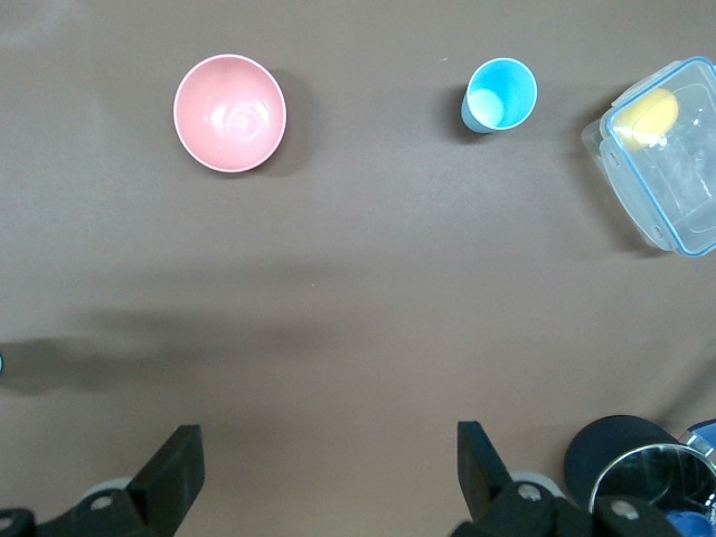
dist the spot at pixel (x=18, y=276) to the spot at pixel (x=148, y=412) (cm):
26.0
real distance the spot at pixel (x=468, y=160) to the spot at pixel (x=247, y=435) (cm):
48.6
measured distance the spot at pixel (x=147, y=45) to the spot at pixel (x=145, y=177) (cm):
16.7
distance camera to the spot at pixel (x=658, y=490) (cm):
55.1
the spot at pixel (x=148, y=412) distance to camera (cm):
61.6
camera depth of the spot at pixel (x=147, y=45) (cm):
55.2
camera depth of the spot at pixel (x=145, y=177) (cm):
57.3
